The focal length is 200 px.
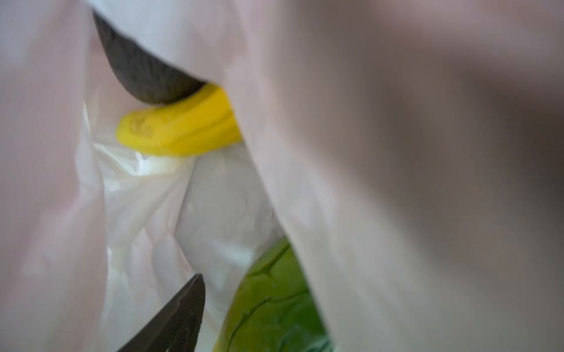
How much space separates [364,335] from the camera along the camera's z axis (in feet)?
0.263

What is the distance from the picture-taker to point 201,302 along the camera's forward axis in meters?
0.092

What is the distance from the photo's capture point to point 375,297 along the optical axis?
0.264 ft

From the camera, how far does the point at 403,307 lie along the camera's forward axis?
0.078m

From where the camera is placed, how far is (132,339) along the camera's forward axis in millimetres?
59
